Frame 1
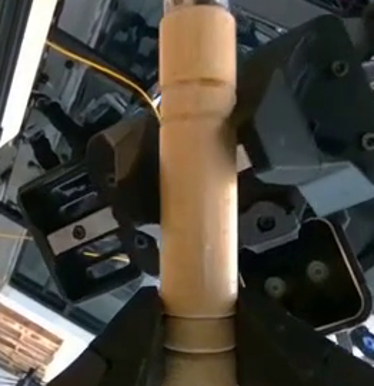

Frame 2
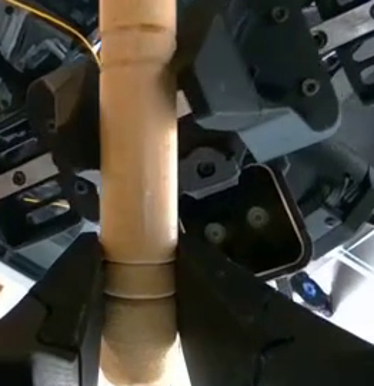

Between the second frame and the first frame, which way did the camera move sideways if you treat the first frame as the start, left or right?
right
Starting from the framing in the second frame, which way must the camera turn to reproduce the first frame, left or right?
left
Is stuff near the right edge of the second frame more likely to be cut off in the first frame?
yes
